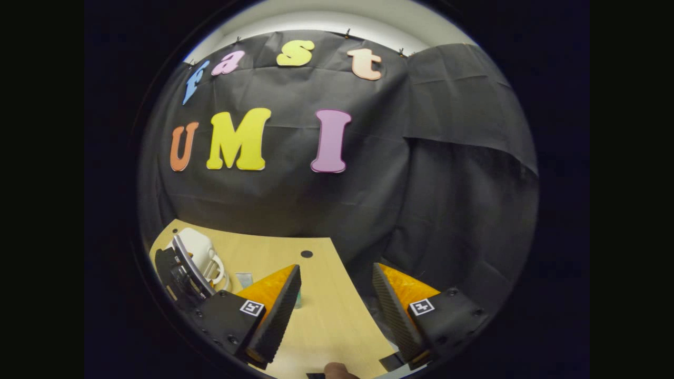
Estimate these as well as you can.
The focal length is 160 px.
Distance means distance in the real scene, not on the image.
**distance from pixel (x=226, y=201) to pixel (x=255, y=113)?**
About 0.486 metres, straight-line.

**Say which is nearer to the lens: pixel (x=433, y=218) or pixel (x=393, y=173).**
pixel (x=433, y=218)

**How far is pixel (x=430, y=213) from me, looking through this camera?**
Approximately 0.719 metres.

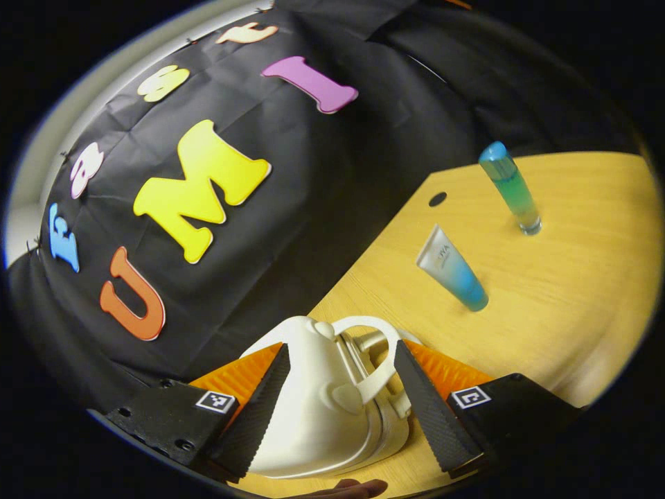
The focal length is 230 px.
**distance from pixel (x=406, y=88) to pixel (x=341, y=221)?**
About 0.527 metres, straight-line.

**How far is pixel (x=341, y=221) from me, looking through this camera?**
Approximately 0.556 metres.

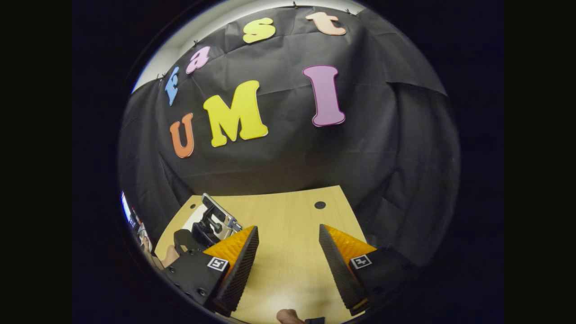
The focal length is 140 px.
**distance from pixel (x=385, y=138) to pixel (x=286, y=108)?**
About 0.567 metres, straight-line.

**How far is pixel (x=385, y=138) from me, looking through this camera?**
Approximately 0.586 metres.

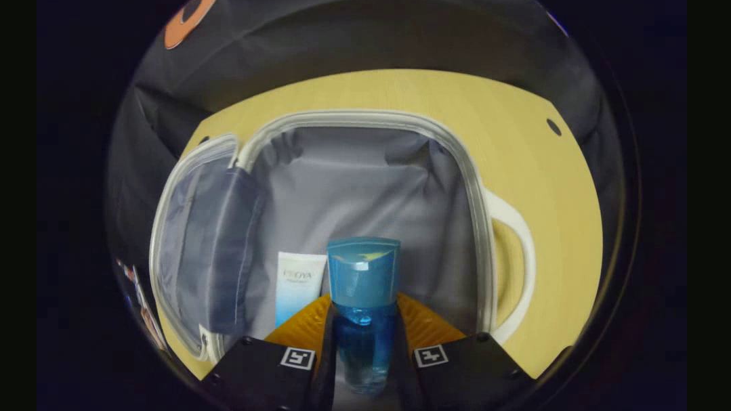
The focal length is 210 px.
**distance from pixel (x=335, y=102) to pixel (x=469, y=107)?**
About 0.270 metres, straight-line.

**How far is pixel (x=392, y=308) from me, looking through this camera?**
Approximately 0.115 metres.

